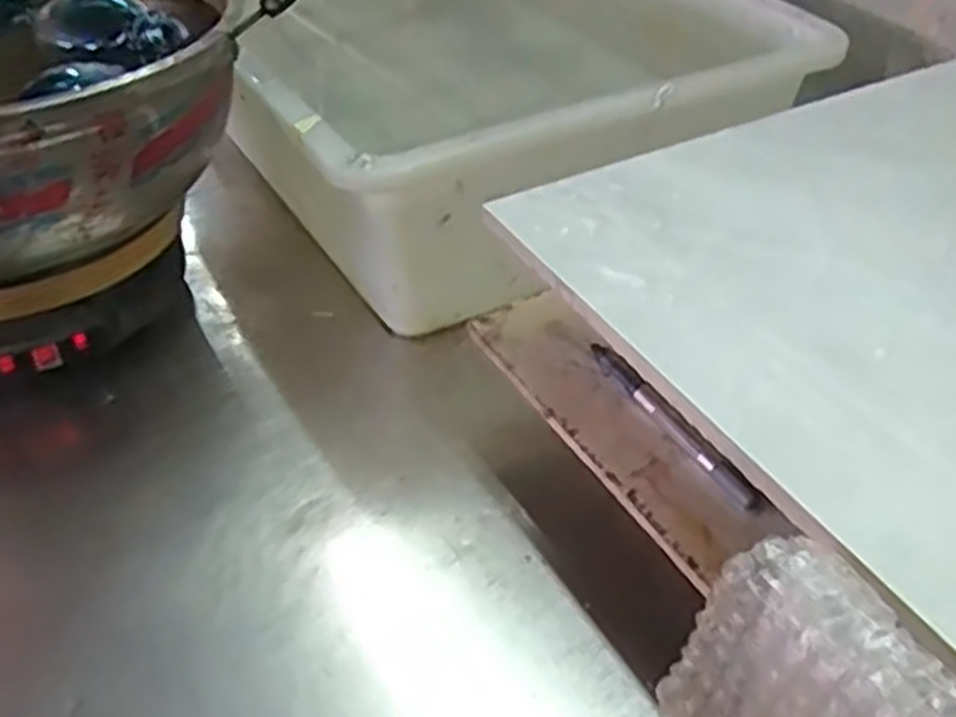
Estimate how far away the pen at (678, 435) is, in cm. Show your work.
Opposite edges: (591, 344), (758, 509)
Real size parallel to the image plane ≈ 10.9 cm
Apparent size = √((758 − 591)² + (509 − 344)²) = 235 px
Focal length ≈ 900 px
Depth = focal length × real size ÷ apparent size = 900 × 10.9 ÷ 235 = 41.7 cm
